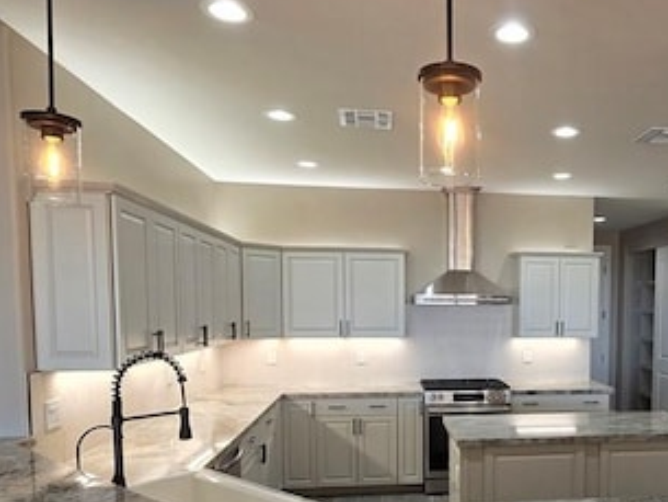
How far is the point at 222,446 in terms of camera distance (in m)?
3.23

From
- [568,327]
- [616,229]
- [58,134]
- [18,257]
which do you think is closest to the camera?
[58,134]

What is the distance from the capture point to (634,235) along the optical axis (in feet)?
25.6

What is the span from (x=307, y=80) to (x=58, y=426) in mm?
2020

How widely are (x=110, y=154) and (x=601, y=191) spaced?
407cm

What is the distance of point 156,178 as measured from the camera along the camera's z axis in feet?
14.8

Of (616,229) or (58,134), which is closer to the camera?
(58,134)

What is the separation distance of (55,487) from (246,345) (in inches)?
156

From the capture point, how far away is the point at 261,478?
4.21 meters

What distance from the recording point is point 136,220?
10.3ft

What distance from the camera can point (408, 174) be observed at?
5174mm

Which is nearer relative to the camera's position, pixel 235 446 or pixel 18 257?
pixel 18 257

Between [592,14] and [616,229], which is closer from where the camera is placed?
[592,14]

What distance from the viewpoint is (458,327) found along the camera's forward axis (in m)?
5.63

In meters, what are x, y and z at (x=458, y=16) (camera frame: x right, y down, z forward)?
(0.51, -0.89, 2.38)

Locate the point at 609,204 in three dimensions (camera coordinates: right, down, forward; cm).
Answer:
(307, -52, 615)

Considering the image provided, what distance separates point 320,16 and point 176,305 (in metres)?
1.88

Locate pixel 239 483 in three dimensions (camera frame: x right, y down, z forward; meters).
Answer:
(-0.35, 0.91, 2.28)

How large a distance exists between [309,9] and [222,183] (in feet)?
12.0

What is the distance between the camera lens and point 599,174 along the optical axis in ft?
15.4

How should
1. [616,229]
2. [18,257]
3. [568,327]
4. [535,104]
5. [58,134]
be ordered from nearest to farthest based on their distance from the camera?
1. [58,134]
2. [18,257]
3. [535,104]
4. [568,327]
5. [616,229]

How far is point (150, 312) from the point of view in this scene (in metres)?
3.22

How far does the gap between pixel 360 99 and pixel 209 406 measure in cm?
255
